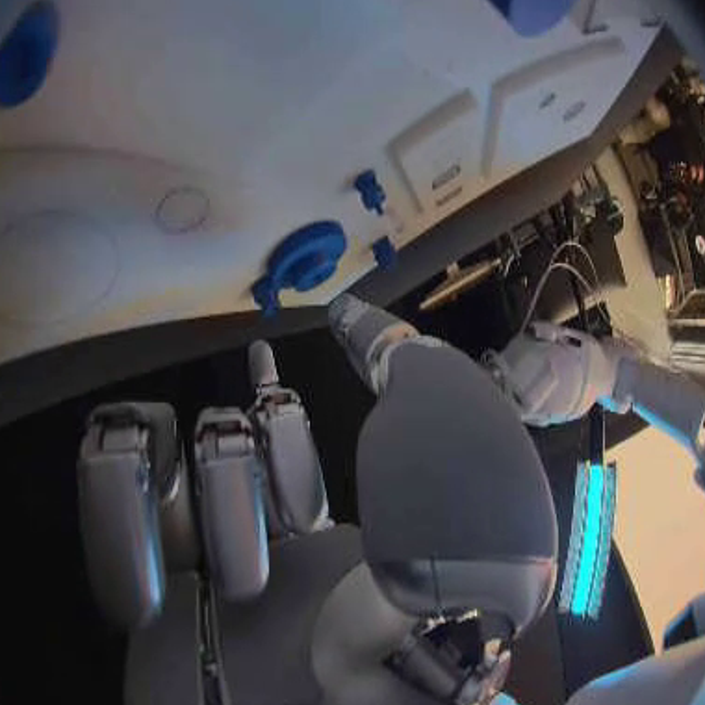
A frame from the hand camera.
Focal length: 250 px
[INFO] depth of the surface at [242, 162]: 83 mm
[INFO] farthest of the surface at [388, 114] and the surface at [403, 151]: The surface at [403, 151]
[INFO] the surface at [130, 314] observed depth: 112 mm
[INFO] true distance the surface at [364, 223] to the surface at [474, 132]: 99 mm
